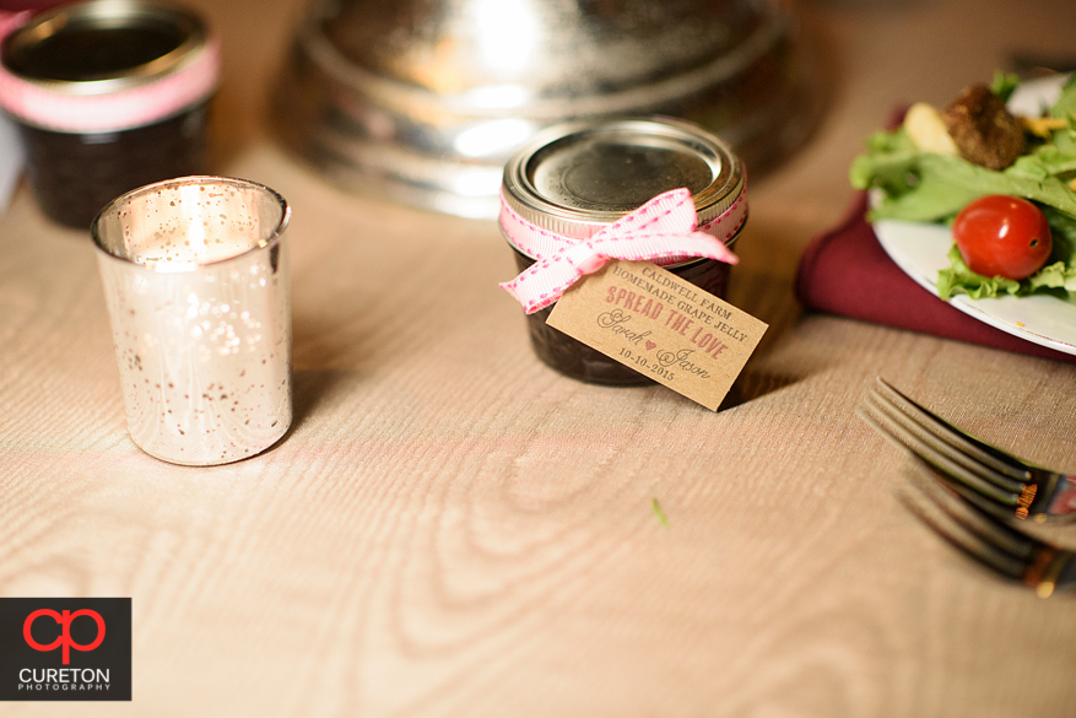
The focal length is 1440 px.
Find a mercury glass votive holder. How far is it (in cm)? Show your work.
Pixel: (199, 314)
Edges: (187, 177), (214, 462)
Apparent size = √((214 - 187)² + (462 - 177)²) = 286 px
Physical size ≈ 7.2 cm
Depth = focal length × physical size / apparent size = 1440 × 7.2 / 286 = 36.3 cm
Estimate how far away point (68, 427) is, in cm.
39.2
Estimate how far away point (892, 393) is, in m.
0.400
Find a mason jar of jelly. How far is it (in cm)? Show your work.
Pixel: (609, 192)
Edges: (528, 314), (699, 128)
Apparent size = √((699 - 528)² + (314 - 128)²) = 253 px
Physical size ≈ 6.9 cm
Depth = focal length × physical size / apparent size = 1440 × 6.9 / 253 = 39.3 cm
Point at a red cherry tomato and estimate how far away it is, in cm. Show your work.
Pixel: (1002, 236)
Edges: (953, 223), (1050, 248)
Apparent size = √((1050 - 953)² + (248 - 223)²) = 100 px
Physical size ≈ 2.7 cm
Depth = focal length × physical size / apparent size = 1440 × 2.7 / 100 = 38.9 cm
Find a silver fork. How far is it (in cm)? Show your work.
Pixel: (996, 544)
Edges: (906, 501), (1075, 586)
Apparent size = √((1075 - 906)² + (586 - 501)²) = 189 px
Physical size ≈ 4.5 cm
Depth = focal length × physical size / apparent size = 1440 × 4.5 / 189 = 34.3 cm
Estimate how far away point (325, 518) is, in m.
0.362
